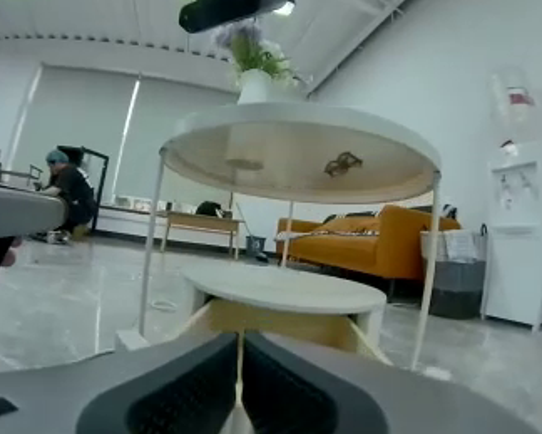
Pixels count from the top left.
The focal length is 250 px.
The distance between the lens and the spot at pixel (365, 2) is 2.05 m.
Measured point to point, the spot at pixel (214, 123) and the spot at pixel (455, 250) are 1.20 m apart.
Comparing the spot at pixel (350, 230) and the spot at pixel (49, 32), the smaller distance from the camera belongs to the spot at pixel (350, 230).
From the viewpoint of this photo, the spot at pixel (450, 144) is 1.66 m away.
